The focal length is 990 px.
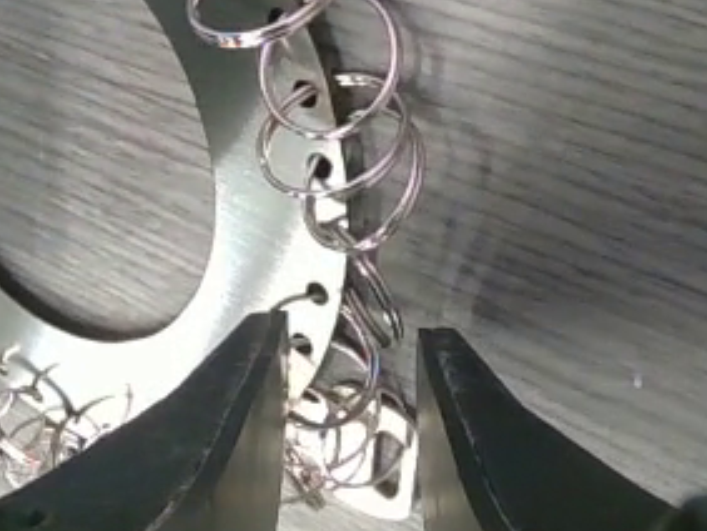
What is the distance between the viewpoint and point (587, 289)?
0.14 metres

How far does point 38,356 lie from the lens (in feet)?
0.71

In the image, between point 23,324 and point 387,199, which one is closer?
point 387,199

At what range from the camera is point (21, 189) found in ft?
0.66

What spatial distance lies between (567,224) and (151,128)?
3.05 inches

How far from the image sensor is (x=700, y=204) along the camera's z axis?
0.12m

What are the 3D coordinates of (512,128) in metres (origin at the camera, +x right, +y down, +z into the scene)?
(0.022, -0.019, 0.135)

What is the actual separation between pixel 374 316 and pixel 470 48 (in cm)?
5.0

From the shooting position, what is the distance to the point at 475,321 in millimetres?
153

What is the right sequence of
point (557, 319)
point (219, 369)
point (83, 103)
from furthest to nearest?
point (83, 103) > point (557, 319) > point (219, 369)

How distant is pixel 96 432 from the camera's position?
0.22 metres

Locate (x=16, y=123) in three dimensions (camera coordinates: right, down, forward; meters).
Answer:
(-0.067, -0.028, 0.193)

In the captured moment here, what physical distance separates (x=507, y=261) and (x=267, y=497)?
49 millimetres

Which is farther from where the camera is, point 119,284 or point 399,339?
point 119,284

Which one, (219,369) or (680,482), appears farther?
(680,482)

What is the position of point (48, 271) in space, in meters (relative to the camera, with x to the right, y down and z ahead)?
(-0.064, 0.001, 0.207)

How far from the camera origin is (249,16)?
5.87 inches

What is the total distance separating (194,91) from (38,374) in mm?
90

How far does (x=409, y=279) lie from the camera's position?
0.16 metres

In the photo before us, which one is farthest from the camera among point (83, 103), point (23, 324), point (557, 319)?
point (23, 324)

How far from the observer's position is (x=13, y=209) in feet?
0.67

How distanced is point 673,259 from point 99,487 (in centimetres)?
8.2

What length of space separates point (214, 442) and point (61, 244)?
0.12 metres
